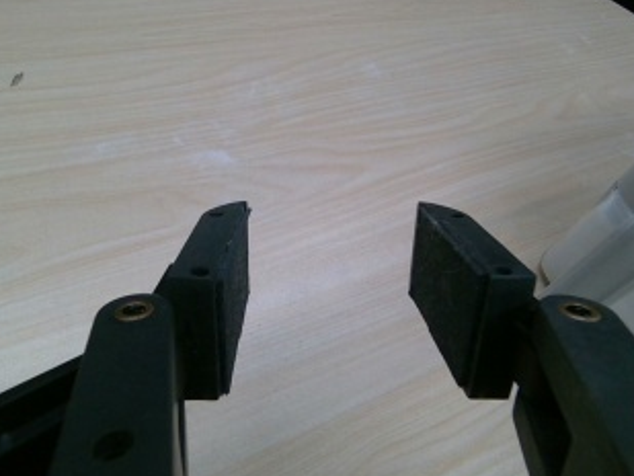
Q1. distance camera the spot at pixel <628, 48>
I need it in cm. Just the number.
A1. 50.5

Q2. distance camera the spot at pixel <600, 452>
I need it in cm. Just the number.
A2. 5.3

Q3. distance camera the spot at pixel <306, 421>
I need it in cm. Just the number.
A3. 19.0

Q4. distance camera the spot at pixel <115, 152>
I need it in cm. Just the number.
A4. 26.4

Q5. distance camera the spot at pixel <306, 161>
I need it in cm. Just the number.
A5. 29.0

